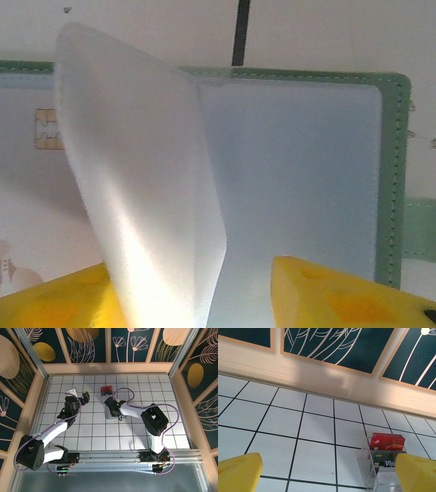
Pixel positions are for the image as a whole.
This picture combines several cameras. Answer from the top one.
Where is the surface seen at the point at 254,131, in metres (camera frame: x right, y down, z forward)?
(0.011, -0.010, 0.108)

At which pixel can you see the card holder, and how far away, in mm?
(299, 155), 113 mm

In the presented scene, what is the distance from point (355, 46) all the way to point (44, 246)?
0.387 ft

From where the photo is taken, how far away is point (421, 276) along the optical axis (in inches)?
5.14

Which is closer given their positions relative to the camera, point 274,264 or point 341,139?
point 274,264

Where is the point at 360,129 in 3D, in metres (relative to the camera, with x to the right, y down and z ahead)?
(0.048, -0.012, 0.122)

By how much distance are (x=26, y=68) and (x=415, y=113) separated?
0.130m

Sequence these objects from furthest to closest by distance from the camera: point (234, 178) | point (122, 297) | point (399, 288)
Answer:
1. point (399, 288)
2. point (234, 178)
3. point (122, 297)

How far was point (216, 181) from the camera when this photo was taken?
10.6 cm

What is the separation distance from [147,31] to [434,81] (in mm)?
101

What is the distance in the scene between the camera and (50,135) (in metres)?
0.097

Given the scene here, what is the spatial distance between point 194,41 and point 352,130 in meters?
0.061

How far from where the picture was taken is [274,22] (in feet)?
0.377

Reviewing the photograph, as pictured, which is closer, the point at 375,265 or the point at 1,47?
the point at 1,47

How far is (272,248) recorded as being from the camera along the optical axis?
11.0 centimetres

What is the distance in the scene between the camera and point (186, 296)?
9.2 cm

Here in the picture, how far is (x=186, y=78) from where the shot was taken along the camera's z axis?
0.351 feet

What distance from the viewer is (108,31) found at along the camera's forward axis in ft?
0.347
